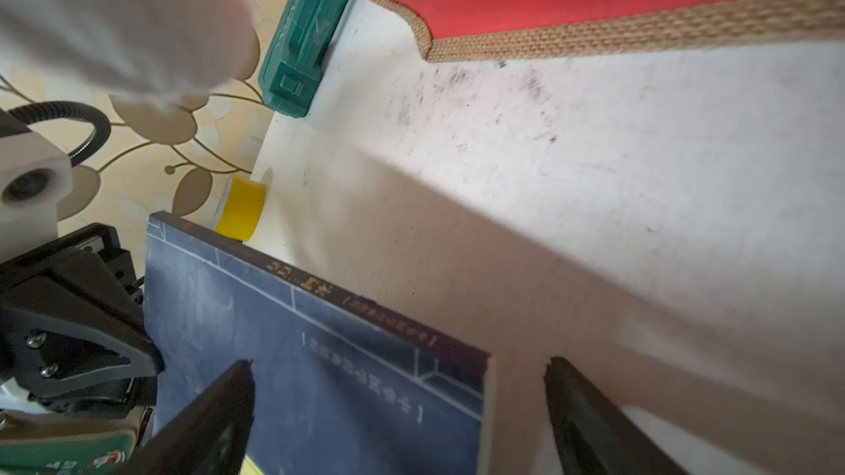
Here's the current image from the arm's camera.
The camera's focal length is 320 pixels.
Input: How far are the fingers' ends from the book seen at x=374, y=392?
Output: 0.008 metres
